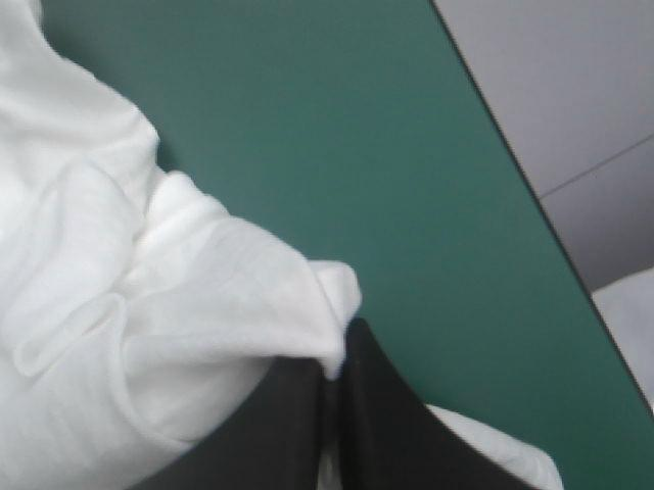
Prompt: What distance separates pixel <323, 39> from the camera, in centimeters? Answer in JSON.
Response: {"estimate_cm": 24.0}

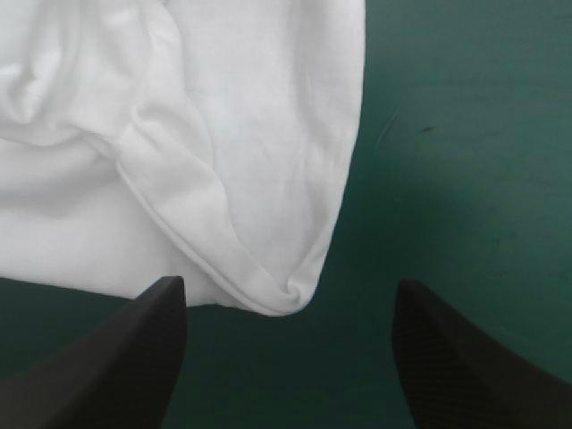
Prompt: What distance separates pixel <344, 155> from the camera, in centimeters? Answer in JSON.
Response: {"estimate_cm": 14.6}

